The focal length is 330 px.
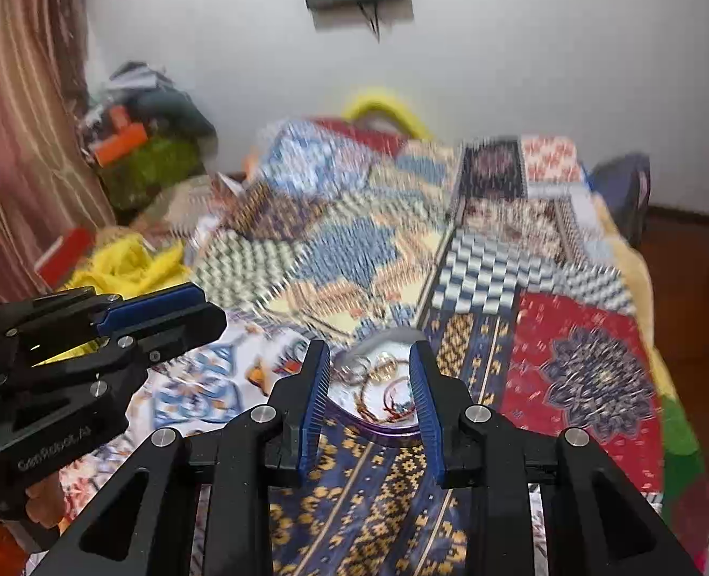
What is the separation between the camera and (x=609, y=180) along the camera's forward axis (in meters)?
0.98

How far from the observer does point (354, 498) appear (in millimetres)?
206

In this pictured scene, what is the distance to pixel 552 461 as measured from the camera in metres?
0.06

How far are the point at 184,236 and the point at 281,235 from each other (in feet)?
1.74

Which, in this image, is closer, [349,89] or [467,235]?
[467,235]

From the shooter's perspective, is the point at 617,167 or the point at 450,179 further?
the point at 617,167

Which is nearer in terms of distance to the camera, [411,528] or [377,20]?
[411,528]

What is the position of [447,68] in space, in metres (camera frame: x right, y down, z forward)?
(0.360, -0.857, 1.061)

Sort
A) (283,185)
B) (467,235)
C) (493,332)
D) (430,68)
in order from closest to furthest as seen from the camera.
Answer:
(493,332)
(467,235)
(283,185)
(430,68)

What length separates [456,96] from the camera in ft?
3.72

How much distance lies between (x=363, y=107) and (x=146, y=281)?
43.90 inches

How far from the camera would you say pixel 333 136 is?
0.65m

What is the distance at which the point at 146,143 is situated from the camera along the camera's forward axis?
1242mm

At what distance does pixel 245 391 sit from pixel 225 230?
390 millimetres

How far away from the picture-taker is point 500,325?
289 mm

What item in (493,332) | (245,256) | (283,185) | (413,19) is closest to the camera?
(493,332)

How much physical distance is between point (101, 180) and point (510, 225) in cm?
191.1

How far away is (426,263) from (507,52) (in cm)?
115.2

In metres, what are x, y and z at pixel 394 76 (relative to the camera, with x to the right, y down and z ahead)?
(0.156, -0.855, 1.144)

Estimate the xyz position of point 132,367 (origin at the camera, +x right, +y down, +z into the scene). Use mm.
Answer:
(-80, 30, 99)

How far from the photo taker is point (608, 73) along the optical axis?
82.1cm

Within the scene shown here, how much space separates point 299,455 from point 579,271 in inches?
16.76

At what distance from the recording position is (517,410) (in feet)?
0.74
